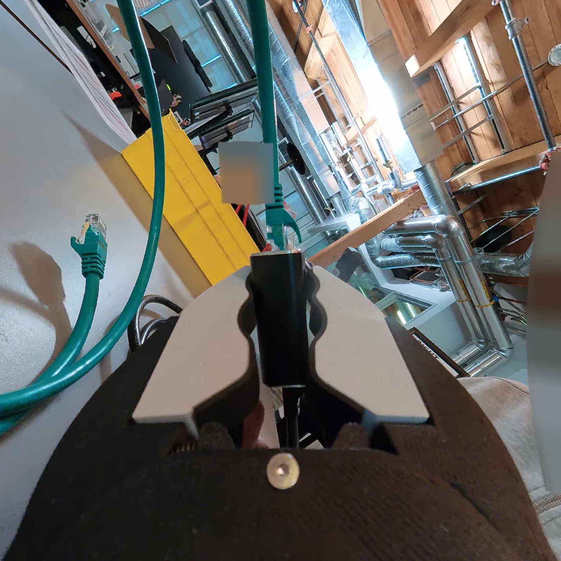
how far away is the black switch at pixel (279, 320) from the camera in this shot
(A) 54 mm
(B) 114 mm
(B) 114 mm
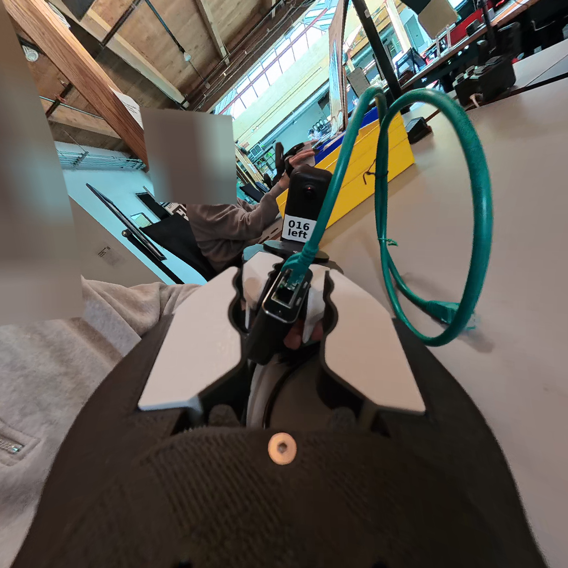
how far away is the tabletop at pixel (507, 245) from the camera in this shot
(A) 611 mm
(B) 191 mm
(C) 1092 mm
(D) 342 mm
(B) 191 mm
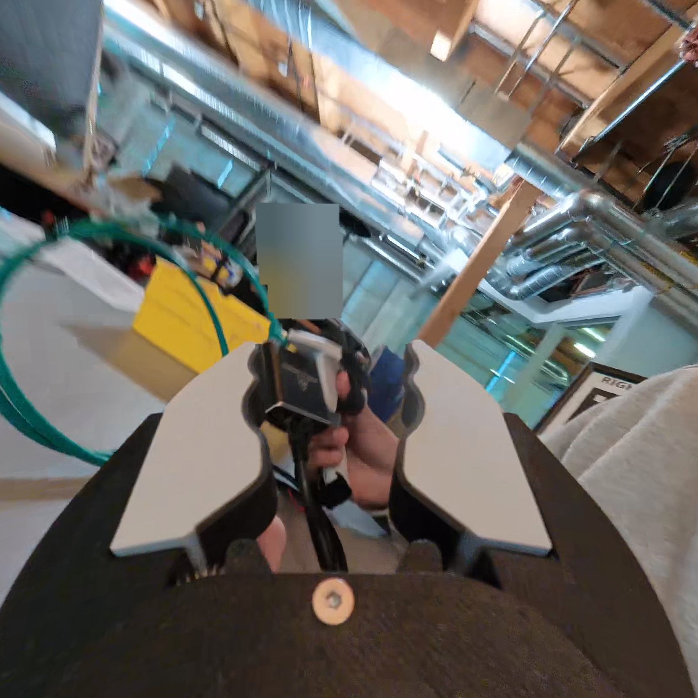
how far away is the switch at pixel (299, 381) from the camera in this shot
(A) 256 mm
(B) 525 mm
(A) 256 mm
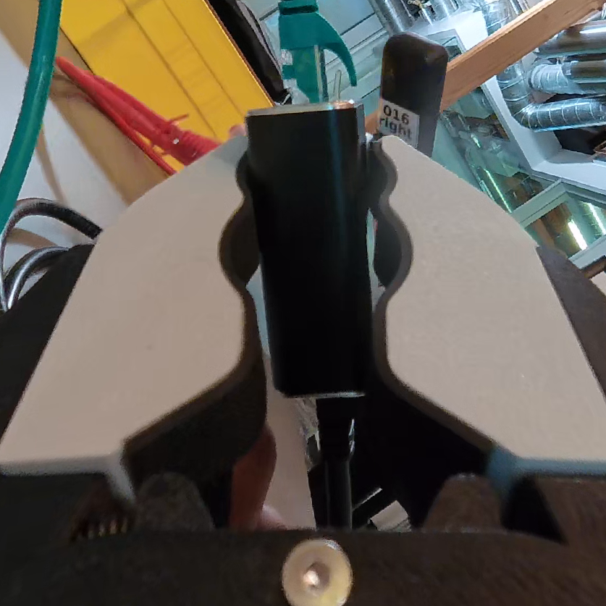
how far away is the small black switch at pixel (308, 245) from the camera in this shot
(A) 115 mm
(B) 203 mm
(A) 115 mm
